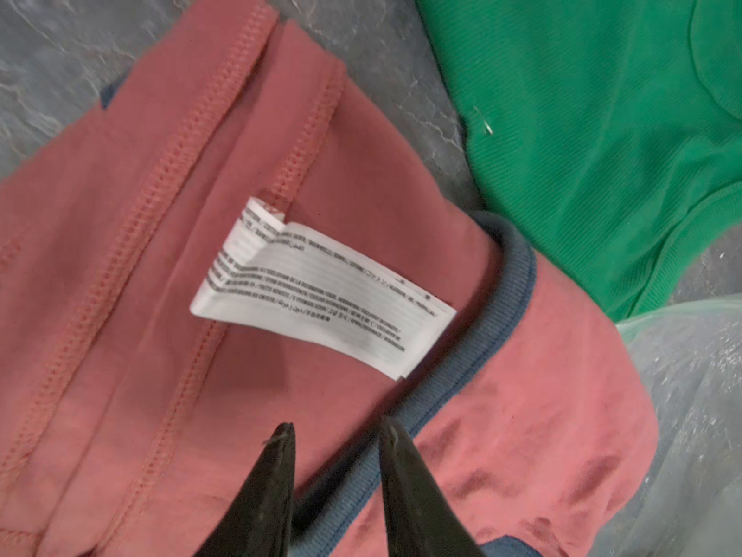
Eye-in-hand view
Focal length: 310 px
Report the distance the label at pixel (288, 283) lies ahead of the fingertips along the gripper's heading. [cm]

1.7 cm

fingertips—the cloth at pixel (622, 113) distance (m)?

0.183 m

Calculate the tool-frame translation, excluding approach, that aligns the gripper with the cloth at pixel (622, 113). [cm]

right: 13.1 cm, up: 8.4 cm

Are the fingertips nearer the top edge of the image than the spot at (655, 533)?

yes

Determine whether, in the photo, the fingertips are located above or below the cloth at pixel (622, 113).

below

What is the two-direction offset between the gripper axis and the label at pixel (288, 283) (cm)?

left: 1.5 cm, up: 4.4 cm

